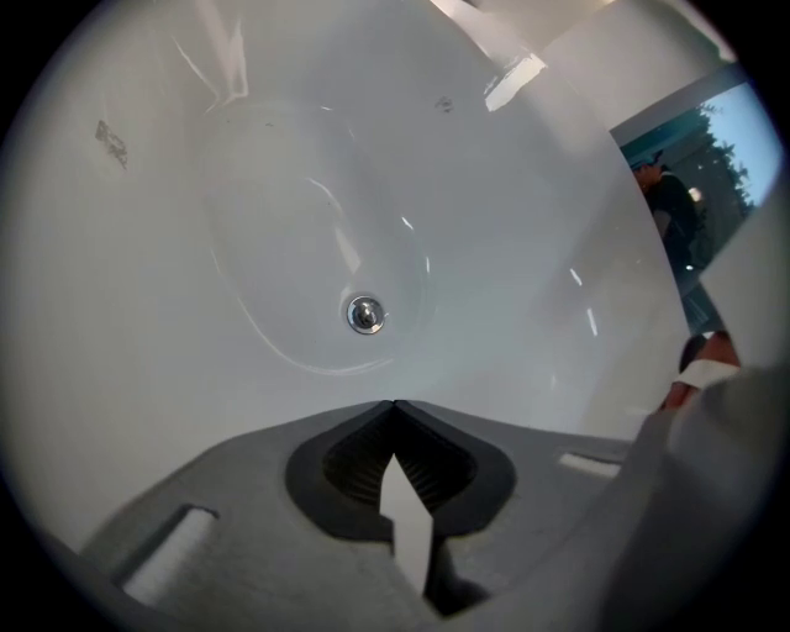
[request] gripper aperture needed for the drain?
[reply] Just about 6.5 centimeters.
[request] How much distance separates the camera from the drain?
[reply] I'd estimate 32.3 centimeters.
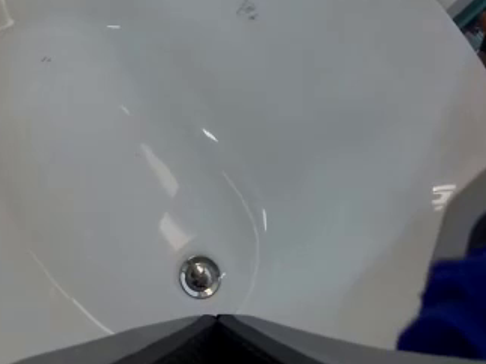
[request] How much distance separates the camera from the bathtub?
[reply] I'd estimate 32.8 centimeters.
